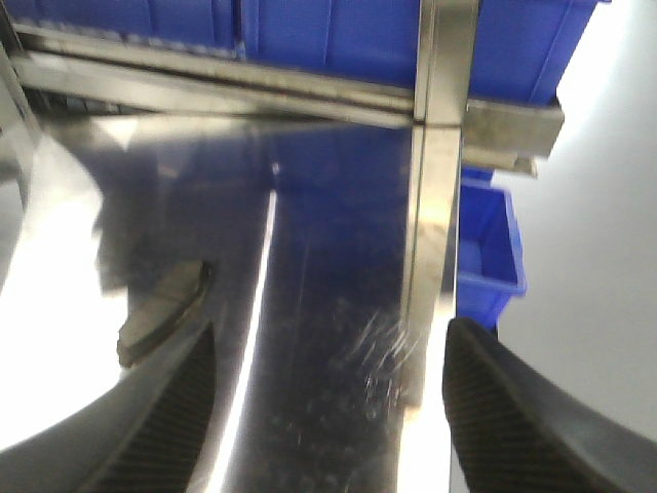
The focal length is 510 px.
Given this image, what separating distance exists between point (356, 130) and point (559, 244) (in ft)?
3.736

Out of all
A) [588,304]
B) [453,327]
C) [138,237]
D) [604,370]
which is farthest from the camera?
[588,304]

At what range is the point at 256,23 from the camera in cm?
72.8

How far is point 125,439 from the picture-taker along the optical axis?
7.0 cm

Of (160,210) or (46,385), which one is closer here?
(46,385)

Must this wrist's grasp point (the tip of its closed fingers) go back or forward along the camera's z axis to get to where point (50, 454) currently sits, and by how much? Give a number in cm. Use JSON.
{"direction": "back", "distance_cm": 5.5}

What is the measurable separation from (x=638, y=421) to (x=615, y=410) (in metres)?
0.050

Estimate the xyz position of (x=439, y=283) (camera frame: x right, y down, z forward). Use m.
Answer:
(0.096, 0.047, 0.438)

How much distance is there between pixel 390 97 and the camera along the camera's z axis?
0.700 meters

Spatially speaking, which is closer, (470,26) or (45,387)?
(45,387)

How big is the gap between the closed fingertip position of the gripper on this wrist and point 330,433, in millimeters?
246

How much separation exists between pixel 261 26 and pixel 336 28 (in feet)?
0.361

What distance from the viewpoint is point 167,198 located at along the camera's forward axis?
1.832 ft

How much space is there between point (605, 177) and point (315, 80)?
146.6cm

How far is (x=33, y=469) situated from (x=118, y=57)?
0.775 m

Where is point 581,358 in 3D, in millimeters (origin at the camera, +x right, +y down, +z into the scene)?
(630, 322, 1275)

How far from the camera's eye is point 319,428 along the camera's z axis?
34.5 cm

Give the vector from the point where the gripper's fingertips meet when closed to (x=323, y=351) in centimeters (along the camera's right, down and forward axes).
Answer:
(-0.3, 6.4, 27.2)

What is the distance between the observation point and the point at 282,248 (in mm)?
489

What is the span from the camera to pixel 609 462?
0.065m

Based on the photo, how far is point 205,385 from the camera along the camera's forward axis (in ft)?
0.367

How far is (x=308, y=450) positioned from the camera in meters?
0.334

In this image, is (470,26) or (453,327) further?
(470,26)

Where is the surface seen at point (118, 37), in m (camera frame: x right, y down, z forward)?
(-0.335, -0.308, 0.819)

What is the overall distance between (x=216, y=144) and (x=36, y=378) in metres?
0.354

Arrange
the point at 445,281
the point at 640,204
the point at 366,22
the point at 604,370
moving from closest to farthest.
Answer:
1. the point at 445,281
2. the point at 366,22
3. the point at 604,370
4. the point at 640,204

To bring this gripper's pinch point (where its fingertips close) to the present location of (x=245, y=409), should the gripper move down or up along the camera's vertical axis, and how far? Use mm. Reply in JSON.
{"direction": "down", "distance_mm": 96}
